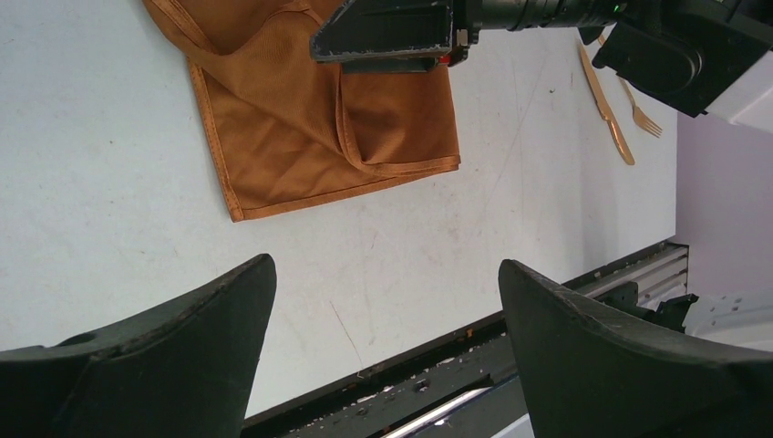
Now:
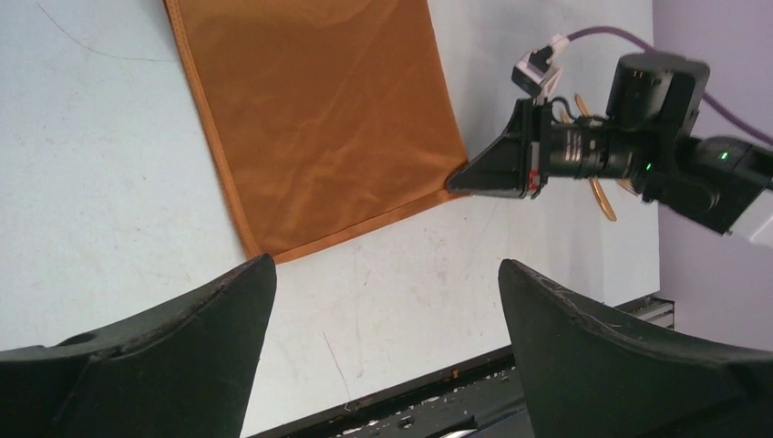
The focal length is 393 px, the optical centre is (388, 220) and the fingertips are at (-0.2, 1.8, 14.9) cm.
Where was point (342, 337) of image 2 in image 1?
[350, 304]
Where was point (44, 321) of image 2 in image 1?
[15, 312]
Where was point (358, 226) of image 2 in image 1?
[361, 187]
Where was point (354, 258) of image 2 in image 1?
[358, 220]
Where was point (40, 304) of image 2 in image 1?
[7, 293]
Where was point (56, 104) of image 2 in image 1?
out of view
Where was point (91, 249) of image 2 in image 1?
[59, 228]
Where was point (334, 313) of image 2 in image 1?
[341, 280]
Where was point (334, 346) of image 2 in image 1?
[343, 314]
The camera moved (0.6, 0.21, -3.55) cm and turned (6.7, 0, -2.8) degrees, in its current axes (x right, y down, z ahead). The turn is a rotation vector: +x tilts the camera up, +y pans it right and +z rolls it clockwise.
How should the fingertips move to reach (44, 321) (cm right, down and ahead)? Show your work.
Match in image 1: (15, 312)
Lens distortion: small
Without the rotation = (15, 312) rotated by (-6.7, 0, 2.8) degrees = (-2, 343)
Disparity in x = -2 - 44 = -46 px
Pixels from centre = -2 - 388 = -390 px
Depth = (focal length * move right - pixels from centre * move ahead) / disparity = (393 * 0.6 - (-390) * (-3.55)) / (-46) = (235.8 - 1384.5) / (-46) = -1148.7 / (-46) = 25.0 cm
Right of the camera ≈ -22.2 cm
Down from the camera ≈ 6.5 cm
From the fingertips = (right, down, depth) - fingertips = (-22.2, 6.5, 25.0) - (-0.2, 1.8, 14.9) = (-22.0, 4.7, 10.1) cm
Between the fingers? no
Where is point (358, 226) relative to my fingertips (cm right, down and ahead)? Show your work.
Match in image 1: (361, 187)
Lens distortion: small
Without the rotation = (361, 187) rotated by (-6.7, 0, 2.8) degrees = (362, 232)
Disparity in y = 232 - 226 = 6 px, too small to triangulate
Estimated depth ≈ 38.0 cm
Right of the camera = (x - centre x) * depth / focal length = (358 - 388) * 38.0 / 393 = -2.9 cm
Down from the camera = (y - centre y) * depth / focal length = (226 - 220) * 38.0 / 393 = 0.6 cm
From the fingertips = (right, down, depth) - fingertips = (-2.9, 0.6, 38.0) - (-0.2, 1.8, 14.9) = (-2.7, -1.2, 23.1) cm
Between the fingers? no
